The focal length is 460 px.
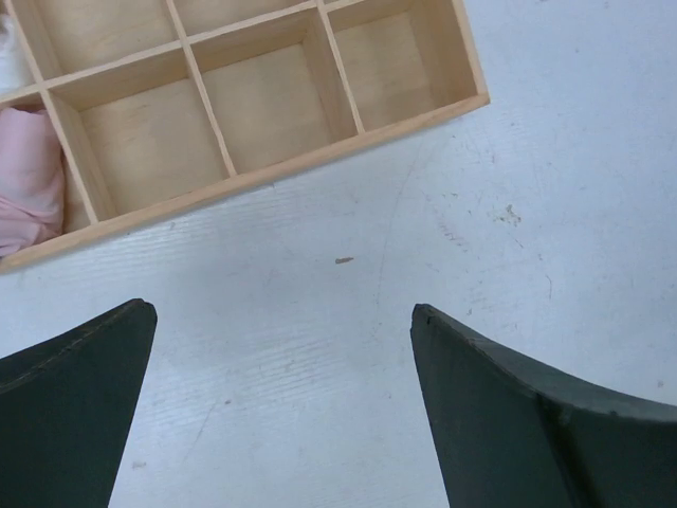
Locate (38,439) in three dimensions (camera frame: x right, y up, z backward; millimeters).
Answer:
(-56, -35, -80)

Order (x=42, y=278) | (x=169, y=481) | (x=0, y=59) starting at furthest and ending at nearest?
(x=169, y=481) > (x=42, y=278) > (x=0, y=59)

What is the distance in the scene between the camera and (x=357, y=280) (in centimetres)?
31.8

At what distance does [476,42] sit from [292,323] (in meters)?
0.230

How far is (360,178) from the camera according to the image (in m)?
0.313

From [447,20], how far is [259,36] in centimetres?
11.2

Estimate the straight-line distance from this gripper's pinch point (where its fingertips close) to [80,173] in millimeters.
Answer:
152

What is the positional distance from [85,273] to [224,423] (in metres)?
0.136

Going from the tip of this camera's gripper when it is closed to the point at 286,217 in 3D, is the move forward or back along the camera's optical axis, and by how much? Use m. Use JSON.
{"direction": "forward", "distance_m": 0.155}

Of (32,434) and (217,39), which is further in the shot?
(217,39)

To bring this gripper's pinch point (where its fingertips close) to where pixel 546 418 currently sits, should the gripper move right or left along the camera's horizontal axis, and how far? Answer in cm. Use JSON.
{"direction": "right", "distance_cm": 5.0}

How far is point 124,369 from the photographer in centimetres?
12.0

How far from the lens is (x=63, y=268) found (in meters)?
0.273

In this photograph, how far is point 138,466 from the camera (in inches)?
11.51

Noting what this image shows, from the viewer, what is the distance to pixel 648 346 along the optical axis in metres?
0.374

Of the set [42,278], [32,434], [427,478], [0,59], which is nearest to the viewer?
[32,434]

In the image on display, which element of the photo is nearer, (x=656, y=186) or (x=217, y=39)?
(x=217, y=39)

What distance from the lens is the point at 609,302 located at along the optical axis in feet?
1.192

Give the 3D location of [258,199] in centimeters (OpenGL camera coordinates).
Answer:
(-5.3, 3.6, -29.8)

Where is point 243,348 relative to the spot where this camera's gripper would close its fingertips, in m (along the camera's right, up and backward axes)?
(-0.045, -0.045, -0.155)

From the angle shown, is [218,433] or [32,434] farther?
[218,433]

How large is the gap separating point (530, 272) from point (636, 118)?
0.456 ft

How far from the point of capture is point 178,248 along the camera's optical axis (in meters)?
0.289

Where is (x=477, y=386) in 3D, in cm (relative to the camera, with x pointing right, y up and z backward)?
(2.8, -2.7, -9.7)

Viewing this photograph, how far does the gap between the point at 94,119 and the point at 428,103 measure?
0.712 feet

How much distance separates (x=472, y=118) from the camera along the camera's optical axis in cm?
32.8

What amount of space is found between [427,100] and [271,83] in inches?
4.19
